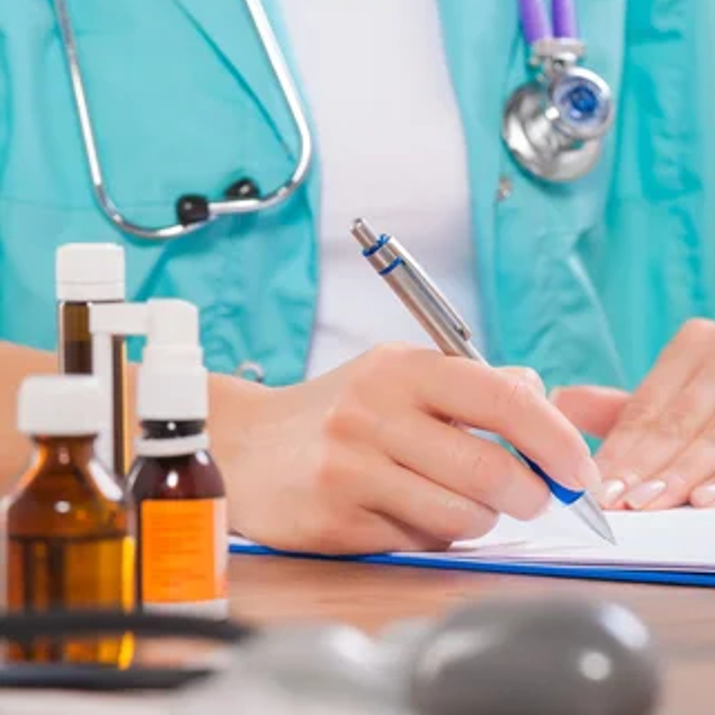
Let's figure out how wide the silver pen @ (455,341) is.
1.1 cm.
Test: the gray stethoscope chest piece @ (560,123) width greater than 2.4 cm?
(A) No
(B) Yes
B
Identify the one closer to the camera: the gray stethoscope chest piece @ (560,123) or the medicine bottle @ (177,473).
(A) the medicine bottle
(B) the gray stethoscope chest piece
A
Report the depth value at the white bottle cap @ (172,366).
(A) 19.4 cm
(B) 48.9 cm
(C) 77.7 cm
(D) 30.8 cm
C
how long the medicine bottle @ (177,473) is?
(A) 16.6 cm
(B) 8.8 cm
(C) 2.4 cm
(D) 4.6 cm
B
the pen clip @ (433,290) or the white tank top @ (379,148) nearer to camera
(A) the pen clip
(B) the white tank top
A
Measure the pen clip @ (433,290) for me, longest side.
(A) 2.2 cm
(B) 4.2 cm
B
